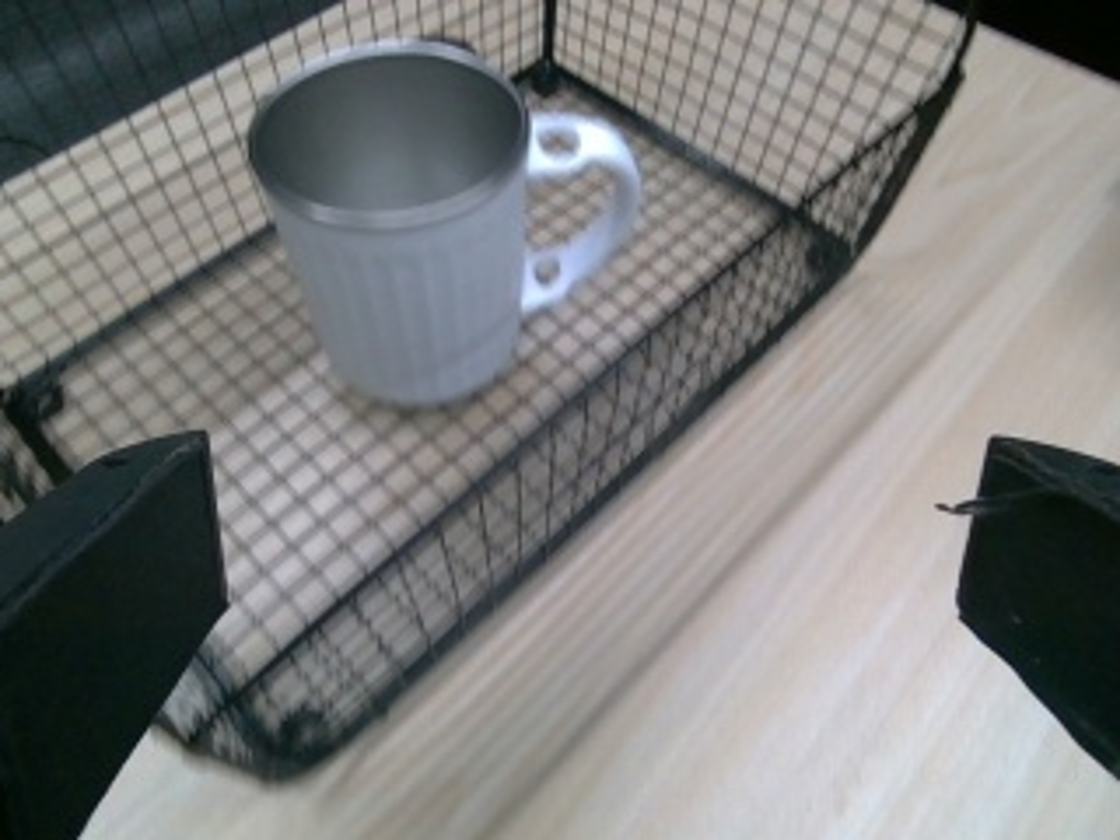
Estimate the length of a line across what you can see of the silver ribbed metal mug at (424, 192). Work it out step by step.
Real span ≈ 9.9 cm
Opposite edges: (312, 309), (519, 95)
Span in the image = √((519 - 312)² + (309 - 95)²) = 298 px
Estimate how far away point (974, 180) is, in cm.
38.7
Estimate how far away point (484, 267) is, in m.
0.250
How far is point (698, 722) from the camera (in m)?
0.249
